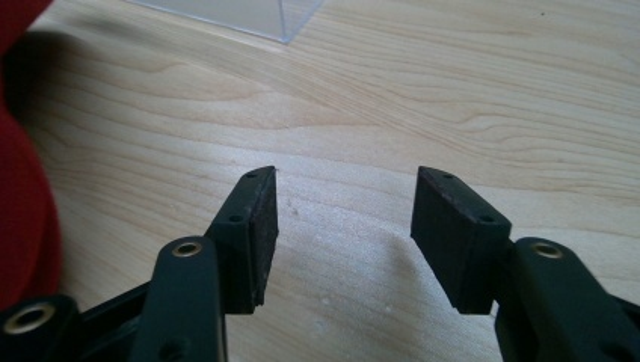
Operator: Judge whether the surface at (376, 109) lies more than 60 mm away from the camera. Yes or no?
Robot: Yes.
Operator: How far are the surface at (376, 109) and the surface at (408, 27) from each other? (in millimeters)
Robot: 67
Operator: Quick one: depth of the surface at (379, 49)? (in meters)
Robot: 0.180
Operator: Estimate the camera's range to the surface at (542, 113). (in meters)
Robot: 0.155
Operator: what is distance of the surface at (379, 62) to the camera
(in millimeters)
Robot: 175
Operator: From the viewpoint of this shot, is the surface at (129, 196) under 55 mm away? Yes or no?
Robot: No.
